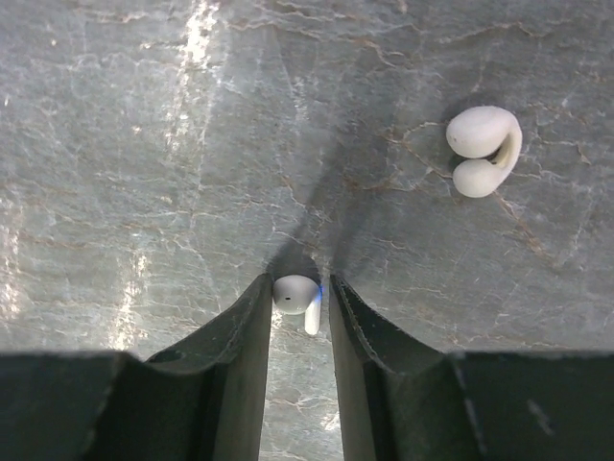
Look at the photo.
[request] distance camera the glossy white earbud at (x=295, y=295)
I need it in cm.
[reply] 15.0 cm
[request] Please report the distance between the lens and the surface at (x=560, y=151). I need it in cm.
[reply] 12.0 cm
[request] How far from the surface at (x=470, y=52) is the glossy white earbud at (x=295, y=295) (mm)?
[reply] 102 mm
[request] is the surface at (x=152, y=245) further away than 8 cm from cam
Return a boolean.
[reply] true
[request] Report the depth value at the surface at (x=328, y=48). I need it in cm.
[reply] 11.1 cm
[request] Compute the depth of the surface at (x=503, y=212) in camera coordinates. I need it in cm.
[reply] 13.2 cm
